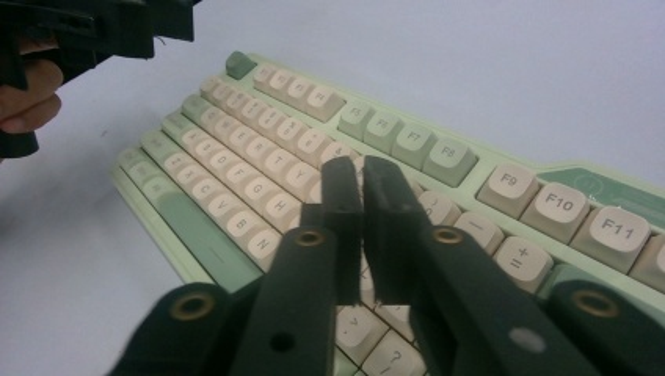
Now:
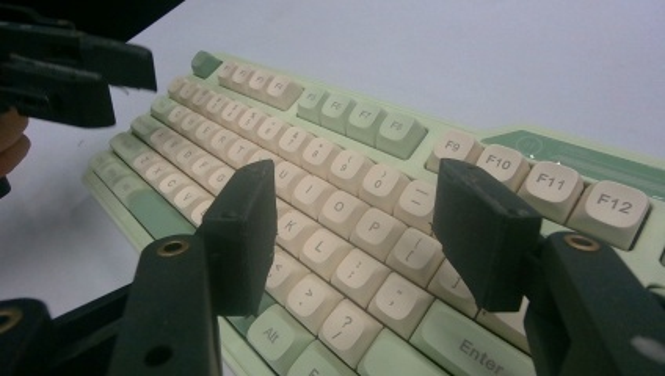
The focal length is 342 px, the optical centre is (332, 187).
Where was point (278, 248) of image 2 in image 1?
hidden
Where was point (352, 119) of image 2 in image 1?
[400, 140]
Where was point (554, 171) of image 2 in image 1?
[621, 218]
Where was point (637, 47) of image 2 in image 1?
out of view
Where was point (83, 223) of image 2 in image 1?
[107, 218]
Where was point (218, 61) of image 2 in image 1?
[253, 63]
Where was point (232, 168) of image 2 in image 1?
[270, 179]
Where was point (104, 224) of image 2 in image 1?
[128, 222]
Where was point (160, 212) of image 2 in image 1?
[193, 218]
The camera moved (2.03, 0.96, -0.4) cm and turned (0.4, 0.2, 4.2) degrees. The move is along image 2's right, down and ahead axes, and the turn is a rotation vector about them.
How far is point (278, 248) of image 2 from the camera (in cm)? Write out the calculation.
Same point in image 1: hidden, so can't triangulate
Depth ~ 15.3 cm
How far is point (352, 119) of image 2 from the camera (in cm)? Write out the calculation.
Same point in image 1: (400, 140)
Lens distortion: small
Without the rotation = (400, 140) rotated by (-0.4, -0.2, -4.2) degrees = (395, 138)
Parallax in x = 395 - 352 = 43 px
Pixels from centre = 395 - 332 = 63 px
Depth = (focal length * move right - pixels from centre * move ahead) / parallax = (342 * 2.03 - 63 * (-0.4)) / 43 = (694.26 - (-25.2)) / 43 = 719.46 / 43 = 16.7 cm
